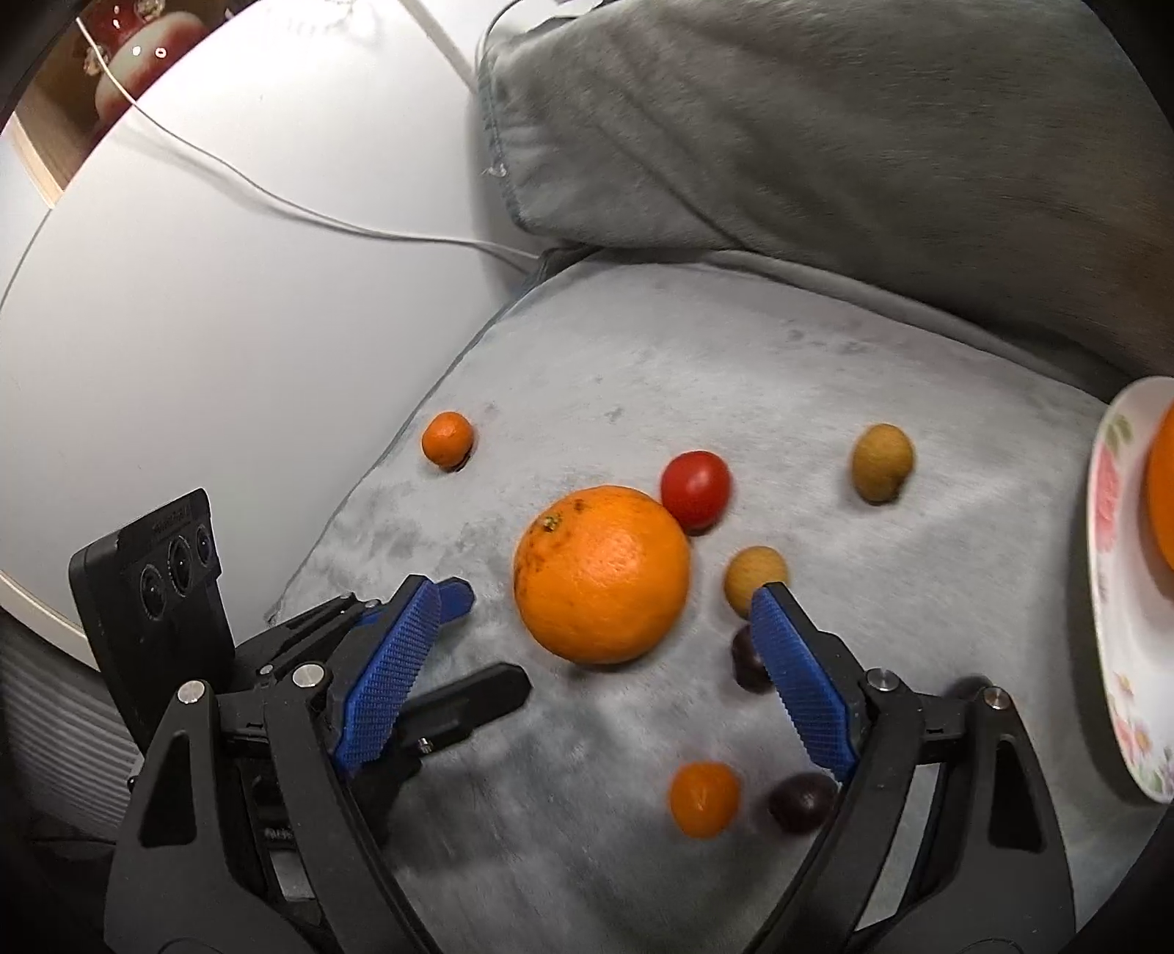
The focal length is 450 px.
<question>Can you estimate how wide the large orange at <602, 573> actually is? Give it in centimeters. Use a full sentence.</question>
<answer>To fit around the large orange at <602, 573>, the fingers should spread 6.9 centimeters.</answer>
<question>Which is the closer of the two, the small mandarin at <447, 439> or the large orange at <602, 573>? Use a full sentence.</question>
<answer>In this photo, of the small mandarin at <447, 439> and the large orange at <602, 573>, the one closer to the camera is the large orange.</answer>
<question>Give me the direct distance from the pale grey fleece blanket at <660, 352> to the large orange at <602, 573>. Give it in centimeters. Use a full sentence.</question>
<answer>The distance from the pale grey fleece blanket at <660, 352> to the large orange at <602, 573> is 15.8 centimeters.</answer>
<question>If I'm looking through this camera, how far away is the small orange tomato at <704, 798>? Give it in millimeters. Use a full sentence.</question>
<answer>Relative to the camera, the small orange tomato at <704, 798> sits at a depth of 115 millimeters.</answer>
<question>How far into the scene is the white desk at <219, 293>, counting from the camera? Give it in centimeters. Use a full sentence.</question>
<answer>The white desk at <219, 293> sits 22.8 centimeters from the camera.</answer>
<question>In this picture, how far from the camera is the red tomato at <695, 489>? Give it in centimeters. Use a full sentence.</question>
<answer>Seen from the camera, the red tomato at <695, 489> lies at a depth of 18.1 centimeters.</answer>
